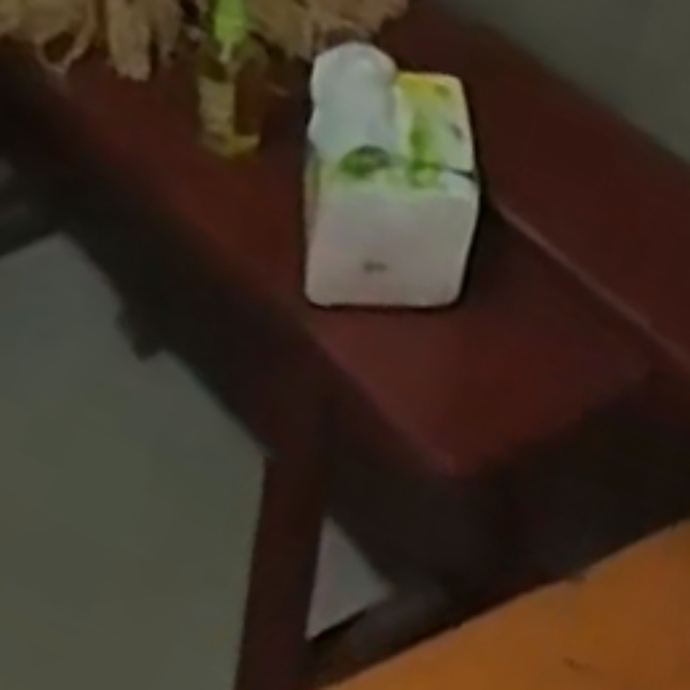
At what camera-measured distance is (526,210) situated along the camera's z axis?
110.6 centimetres

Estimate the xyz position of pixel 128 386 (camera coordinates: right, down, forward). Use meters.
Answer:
(-0.244, 0.046, 1.832)

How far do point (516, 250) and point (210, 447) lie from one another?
39.82 inches

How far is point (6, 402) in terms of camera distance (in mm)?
1695

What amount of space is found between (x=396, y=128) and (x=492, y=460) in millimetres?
232

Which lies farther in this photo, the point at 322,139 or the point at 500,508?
the point at 500,508

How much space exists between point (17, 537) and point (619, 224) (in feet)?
2.919

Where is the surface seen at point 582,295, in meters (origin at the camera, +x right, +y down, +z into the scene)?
(0.146, -0.030, 0.985)

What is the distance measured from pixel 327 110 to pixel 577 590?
0.477 meters

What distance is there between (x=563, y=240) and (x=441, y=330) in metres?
0.171

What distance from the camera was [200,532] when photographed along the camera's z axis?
1.927 metres

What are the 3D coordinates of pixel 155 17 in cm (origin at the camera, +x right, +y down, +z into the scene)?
(-13.5, -23.5, 115.5)

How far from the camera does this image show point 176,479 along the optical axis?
1.894m

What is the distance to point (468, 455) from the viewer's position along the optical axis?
3.357 ft

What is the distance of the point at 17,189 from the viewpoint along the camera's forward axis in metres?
1.666

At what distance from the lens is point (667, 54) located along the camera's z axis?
116.7 centimetres

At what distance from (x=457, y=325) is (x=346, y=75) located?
0.537ft

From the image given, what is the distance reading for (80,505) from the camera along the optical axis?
1820mm

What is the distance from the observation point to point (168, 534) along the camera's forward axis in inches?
74.80
